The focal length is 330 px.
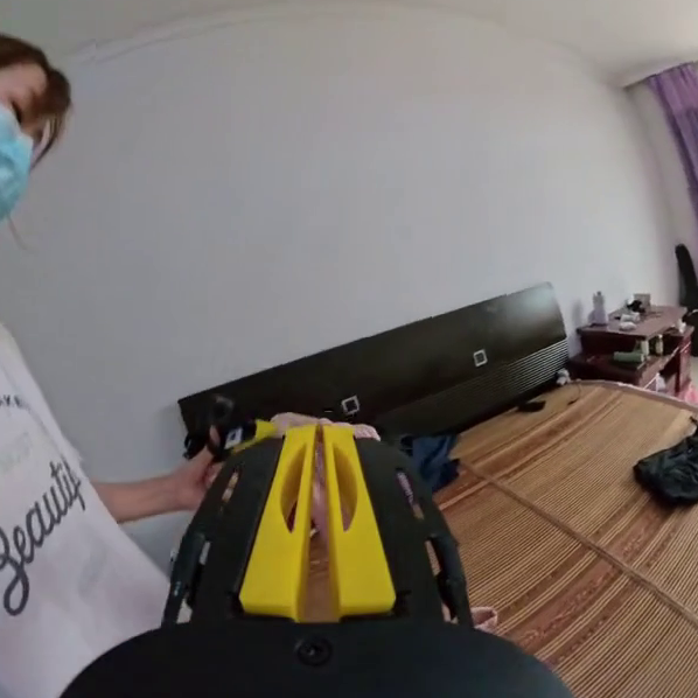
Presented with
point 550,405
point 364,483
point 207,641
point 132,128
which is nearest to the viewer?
point 207,641

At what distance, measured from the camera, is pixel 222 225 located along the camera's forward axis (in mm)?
1111

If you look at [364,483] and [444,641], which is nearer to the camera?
[444,641]

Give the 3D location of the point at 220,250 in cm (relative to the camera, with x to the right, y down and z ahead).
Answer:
(-45.9, -36.8, 111.6)

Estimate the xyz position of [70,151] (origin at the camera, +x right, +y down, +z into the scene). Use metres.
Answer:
(-1.085, -0.856, 0.901)

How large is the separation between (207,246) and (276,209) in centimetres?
28.9

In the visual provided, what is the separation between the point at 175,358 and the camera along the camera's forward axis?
43.08 inches

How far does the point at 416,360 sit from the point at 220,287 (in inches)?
31.44

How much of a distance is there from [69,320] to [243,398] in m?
0.760

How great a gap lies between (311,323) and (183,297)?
480 millimetres

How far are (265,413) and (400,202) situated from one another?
997 mm

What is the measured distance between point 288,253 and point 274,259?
56 millimetres

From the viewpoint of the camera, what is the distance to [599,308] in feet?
5.293

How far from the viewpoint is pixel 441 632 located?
0.042 m

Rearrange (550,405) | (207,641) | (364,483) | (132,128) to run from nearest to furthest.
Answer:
(207,641) → (364,483) → (132,128) → (550,405)

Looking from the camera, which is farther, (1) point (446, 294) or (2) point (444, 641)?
(1) point (446, 294)

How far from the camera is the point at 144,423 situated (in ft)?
3.515

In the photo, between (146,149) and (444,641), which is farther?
(146,149)

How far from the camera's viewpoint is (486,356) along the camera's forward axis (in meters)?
1.395

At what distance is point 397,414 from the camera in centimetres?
126.8

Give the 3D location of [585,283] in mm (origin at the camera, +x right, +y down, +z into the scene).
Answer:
(1383, -415, 1658)

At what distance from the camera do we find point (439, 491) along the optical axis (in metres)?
0.948

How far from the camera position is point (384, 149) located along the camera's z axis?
1.260 meters
